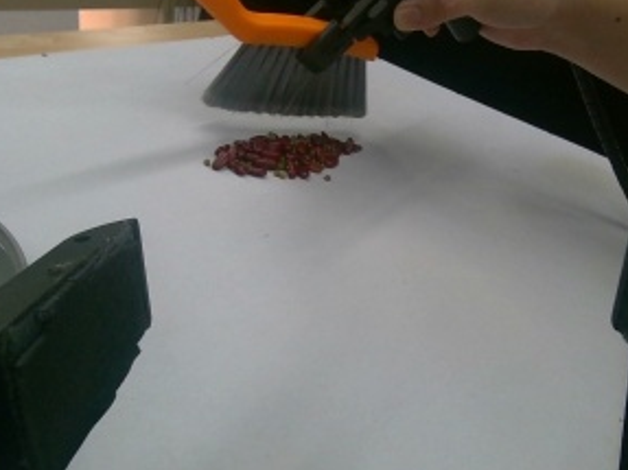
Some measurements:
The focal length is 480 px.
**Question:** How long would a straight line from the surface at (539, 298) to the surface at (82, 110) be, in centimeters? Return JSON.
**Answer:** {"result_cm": 35.0}

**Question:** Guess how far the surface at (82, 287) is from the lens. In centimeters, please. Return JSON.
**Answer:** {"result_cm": 7.2}

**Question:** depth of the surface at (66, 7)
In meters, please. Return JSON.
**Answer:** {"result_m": 1.509}

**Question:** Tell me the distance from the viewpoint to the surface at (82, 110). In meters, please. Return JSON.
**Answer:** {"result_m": 0.358}

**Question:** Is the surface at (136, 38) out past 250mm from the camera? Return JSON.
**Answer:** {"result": true}

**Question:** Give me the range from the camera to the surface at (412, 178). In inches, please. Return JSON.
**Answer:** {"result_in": 15.5}

